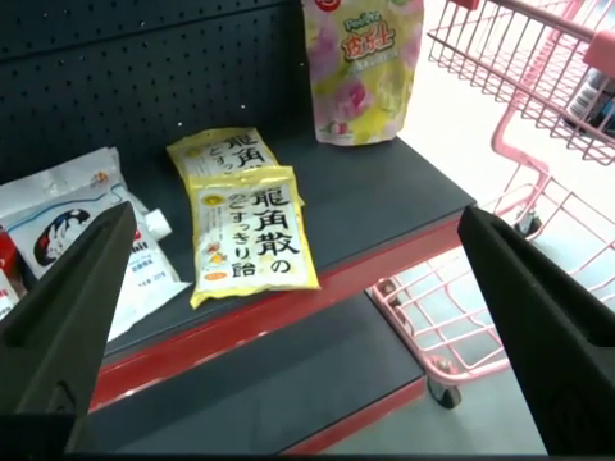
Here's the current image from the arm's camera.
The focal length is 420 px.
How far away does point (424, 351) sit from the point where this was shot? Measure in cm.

84.0 centimetres

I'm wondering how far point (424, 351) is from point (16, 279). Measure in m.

0.712 metres

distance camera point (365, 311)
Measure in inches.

34.3 inches

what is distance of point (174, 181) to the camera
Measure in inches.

21.4 inches

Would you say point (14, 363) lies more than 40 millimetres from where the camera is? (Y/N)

Y

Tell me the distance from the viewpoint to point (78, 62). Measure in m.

0.457 metres

